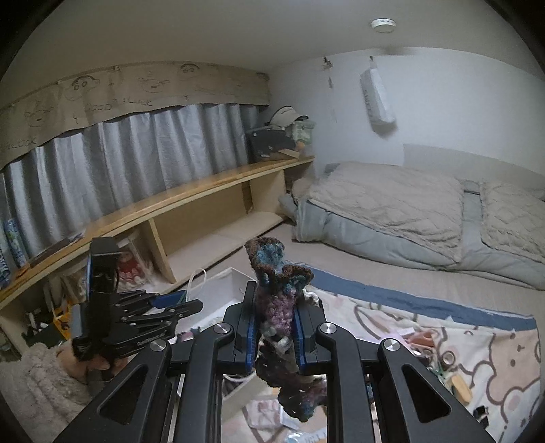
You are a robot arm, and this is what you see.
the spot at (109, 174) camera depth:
23.9 inches
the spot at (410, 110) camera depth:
28.4 inches
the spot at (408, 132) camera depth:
30.7 inches
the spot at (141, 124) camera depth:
25.6 inches
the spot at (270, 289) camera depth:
3.5 inches
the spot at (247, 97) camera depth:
40.6 inches
